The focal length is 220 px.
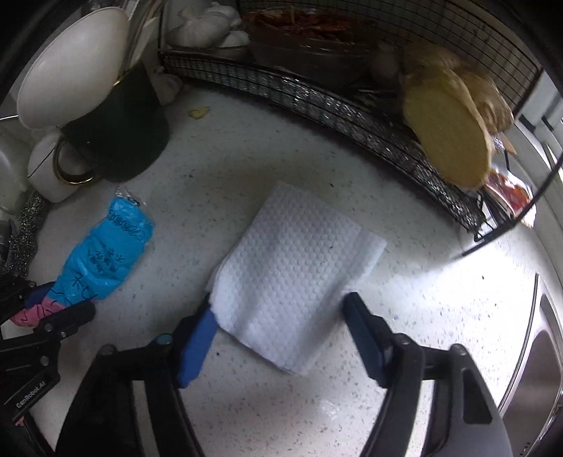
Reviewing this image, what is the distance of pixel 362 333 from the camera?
8.1 centimetres

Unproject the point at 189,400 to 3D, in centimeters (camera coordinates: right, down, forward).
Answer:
(-5.7, 9.9, 9.2)

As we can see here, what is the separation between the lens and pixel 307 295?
10.9 centimetres

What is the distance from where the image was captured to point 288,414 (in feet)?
0.301

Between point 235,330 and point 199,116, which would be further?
point 199,116

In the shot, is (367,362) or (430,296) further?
(430,296)

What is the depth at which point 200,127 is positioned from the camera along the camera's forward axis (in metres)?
0.167

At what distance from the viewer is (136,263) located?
12.1 cm

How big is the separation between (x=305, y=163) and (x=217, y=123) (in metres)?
0.093

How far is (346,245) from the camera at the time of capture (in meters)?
0.118

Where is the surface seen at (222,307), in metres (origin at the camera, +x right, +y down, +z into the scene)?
(-0.033, 0.037, 0.107)

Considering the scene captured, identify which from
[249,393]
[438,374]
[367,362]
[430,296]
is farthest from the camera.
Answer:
[430,296]

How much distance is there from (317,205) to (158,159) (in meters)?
0.141

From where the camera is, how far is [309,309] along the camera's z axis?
10.7cm

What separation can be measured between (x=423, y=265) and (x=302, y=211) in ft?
0.310

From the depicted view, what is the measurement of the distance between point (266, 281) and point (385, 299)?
0.243ft

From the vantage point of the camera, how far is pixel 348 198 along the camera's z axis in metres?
0.141

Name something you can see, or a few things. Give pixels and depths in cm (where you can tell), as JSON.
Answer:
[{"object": "folded white paper towel", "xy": [291, 274], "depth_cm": 11.2}, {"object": "sink", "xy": [538, 351]}, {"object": "black wire rack", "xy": [352, 116]}]
